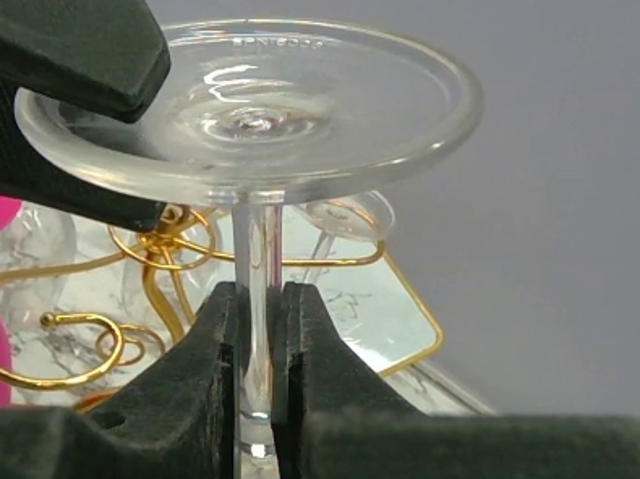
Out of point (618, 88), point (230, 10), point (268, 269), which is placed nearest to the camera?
point (268, 269)

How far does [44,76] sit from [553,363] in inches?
30.72

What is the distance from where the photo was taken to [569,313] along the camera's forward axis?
0.747 m

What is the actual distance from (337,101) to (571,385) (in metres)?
0.753

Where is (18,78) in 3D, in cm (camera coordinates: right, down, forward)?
(-4.2, -2.2, 8.6)

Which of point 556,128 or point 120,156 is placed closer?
point 120,156

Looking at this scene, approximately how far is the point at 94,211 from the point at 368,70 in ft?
0.195

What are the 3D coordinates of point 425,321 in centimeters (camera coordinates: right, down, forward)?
(11.0, 8.6, 68.1)

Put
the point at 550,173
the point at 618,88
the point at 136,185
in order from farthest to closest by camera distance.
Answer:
the point at 550,173, the point at 618,88, the point at 136,185

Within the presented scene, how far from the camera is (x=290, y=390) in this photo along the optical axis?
3.39 inches

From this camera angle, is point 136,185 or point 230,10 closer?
point 136,185

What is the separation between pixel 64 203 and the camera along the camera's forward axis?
0.120m

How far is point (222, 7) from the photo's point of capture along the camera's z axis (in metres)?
0.823

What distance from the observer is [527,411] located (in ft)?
2.681

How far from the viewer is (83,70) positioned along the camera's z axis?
0.280 feet

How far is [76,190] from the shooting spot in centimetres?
12.0

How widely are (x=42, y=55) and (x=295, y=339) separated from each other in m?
0.057

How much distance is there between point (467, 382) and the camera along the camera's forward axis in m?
0.844

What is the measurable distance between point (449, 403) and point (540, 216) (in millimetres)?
260

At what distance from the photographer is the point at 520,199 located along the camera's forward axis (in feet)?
2.384

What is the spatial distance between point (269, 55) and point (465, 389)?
2.546 ft

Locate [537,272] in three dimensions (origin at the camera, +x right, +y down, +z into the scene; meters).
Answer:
(0.250, 0.038, 0.747)

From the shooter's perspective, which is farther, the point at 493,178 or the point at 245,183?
the point at 493,178
